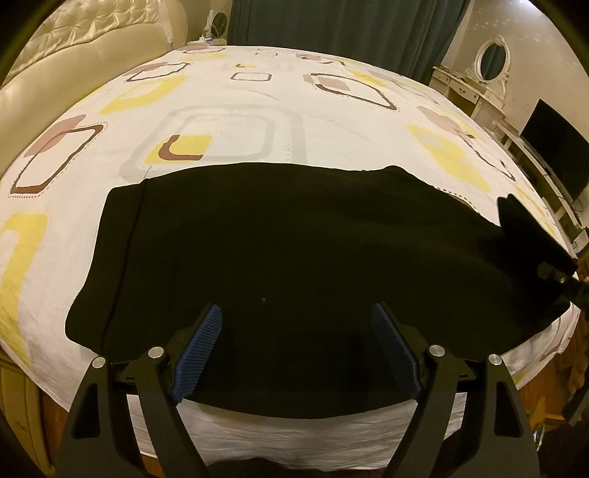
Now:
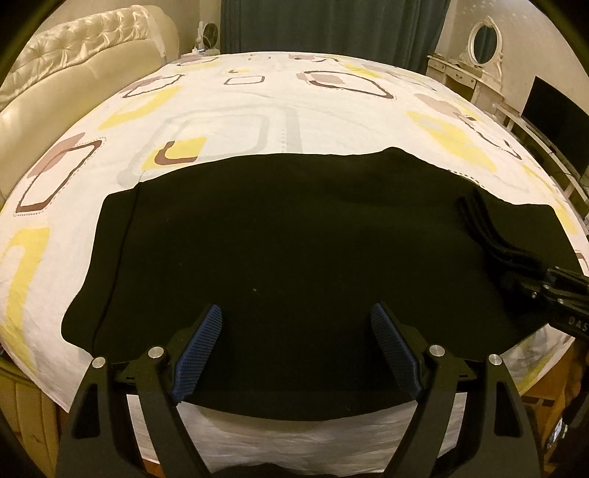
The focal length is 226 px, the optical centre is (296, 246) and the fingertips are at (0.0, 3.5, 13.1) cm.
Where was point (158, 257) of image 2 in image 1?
[167, 260]
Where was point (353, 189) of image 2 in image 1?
[355, 206]
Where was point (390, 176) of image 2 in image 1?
[391, 194]
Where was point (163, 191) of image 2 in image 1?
[170, 191]
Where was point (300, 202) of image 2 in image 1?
[305, 217]
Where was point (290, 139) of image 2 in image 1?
[295, 147]
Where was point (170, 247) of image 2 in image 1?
[180, 251]
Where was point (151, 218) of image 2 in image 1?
[159, 219]
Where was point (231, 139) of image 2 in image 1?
[237, 141]
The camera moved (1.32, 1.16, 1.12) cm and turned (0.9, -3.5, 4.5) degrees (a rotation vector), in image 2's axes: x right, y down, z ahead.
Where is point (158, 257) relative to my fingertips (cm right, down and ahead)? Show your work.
In image 1: (167, 260)
Lens distortion: too large to triangulate
Estimated depth ≈ 13.5 cm
Right of the camera ≈ -9.6 cm
Down from the camera ≈ 0.8 cm
Offset = (right, down, depth) - fingertips = (-9.6, 0.8, 13.5) - (0.0, 3.5, 13.1) = (-9.6, -2.7, 0.4) cm
Between the fingers? no
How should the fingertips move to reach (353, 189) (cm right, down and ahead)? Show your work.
In image 1: (355, 206)
Lens distortion: too large to triangulate
Estimated depth ≈ 18.7 cm
Right of the camera ≈ 4.9 cm
Down from the camera ≈ -4.9 cm
Offset = (right, down, depth) - fingertips = (4.9, -4.9, 18.7) - (0.0, 3.5, 13.1) = (4.9, -8.4, 5.6) cm
Between the fingers? no
